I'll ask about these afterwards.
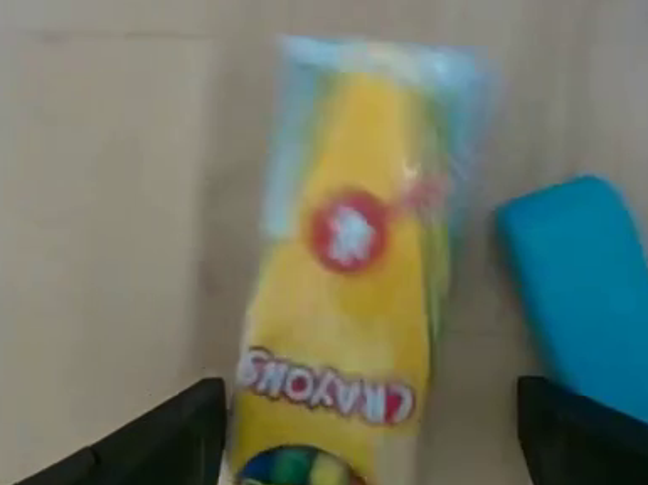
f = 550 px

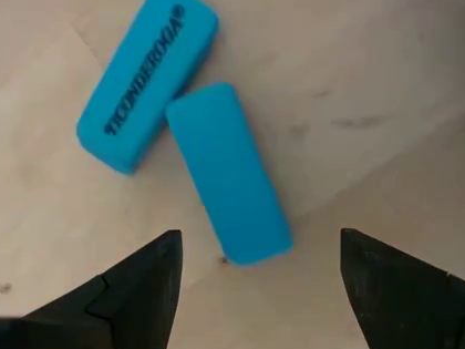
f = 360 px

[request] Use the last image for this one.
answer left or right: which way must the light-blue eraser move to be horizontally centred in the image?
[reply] right
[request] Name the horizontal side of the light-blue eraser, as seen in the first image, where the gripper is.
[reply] left
